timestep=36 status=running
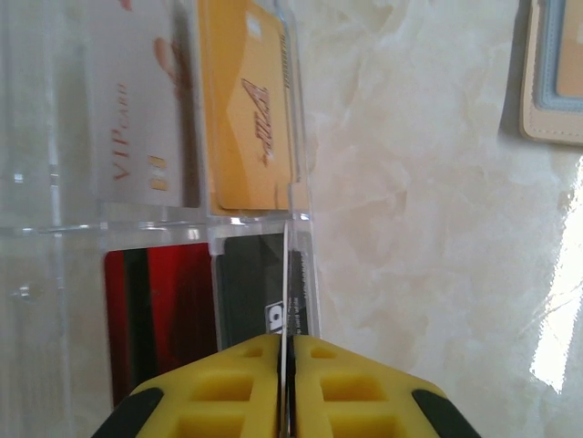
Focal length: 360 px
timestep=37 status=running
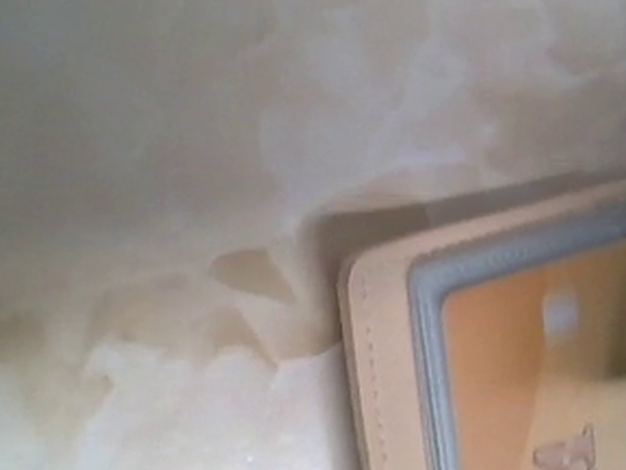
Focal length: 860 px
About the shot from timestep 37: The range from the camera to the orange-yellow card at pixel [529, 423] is 161 millimeters.
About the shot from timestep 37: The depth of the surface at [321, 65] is 140 millimeters.
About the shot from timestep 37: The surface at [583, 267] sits 163 millimeters from the camera.
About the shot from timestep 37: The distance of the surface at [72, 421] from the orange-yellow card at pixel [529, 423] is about 83 millimeters.
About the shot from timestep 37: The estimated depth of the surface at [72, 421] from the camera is 130 millimeters.
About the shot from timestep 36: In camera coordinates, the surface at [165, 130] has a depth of 128 millimeters.
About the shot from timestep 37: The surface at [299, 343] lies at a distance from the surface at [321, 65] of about 46 millimeters.
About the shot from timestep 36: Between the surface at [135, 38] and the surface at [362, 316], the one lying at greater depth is the surface at [362, 316].
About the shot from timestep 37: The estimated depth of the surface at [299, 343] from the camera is 144 millimeters.
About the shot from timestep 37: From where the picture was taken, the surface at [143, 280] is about 132 millimeters away.
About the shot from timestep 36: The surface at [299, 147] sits 169 millimeters from the camera.
